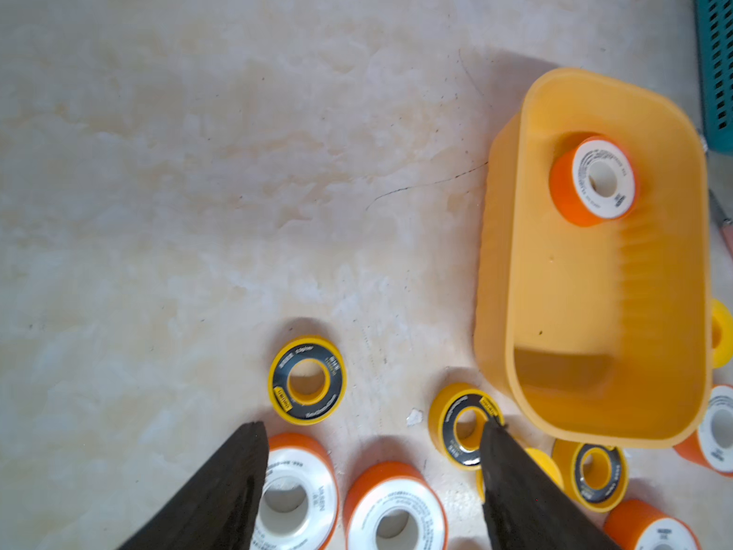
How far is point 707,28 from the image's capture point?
1.081ft

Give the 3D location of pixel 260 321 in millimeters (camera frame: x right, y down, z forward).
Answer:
(-77, 31, 229)

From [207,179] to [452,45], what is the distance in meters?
0.239

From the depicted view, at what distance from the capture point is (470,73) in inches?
11.08

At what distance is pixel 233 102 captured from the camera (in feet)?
0.785

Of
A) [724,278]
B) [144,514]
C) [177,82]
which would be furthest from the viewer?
[724,278]

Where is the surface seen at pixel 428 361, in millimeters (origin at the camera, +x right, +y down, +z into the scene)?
(49, 63, 250)

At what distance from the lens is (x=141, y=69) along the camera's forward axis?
0.750ft

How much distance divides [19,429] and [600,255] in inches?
17.67

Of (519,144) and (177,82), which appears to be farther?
(177,82)

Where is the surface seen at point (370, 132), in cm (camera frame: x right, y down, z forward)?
(0.4, -11.1, 25.9)

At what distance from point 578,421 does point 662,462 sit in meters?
0.133

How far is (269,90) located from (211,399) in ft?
0.722

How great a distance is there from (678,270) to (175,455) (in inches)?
15.27

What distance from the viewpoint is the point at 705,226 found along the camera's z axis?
0.235 meters

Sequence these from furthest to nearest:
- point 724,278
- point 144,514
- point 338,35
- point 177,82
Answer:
1. point 724,278
2. point 338,35
3. point 177,82
4. point 144,514

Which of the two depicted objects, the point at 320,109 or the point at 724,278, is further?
the point at 724,278

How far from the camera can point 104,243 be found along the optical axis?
0.215 metres

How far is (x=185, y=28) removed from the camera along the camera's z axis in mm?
237

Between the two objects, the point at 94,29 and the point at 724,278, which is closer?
the point at 94,29

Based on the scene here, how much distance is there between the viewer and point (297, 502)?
22.1 centimetres

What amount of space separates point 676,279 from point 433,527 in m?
0.251

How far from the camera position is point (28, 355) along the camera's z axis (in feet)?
0.660
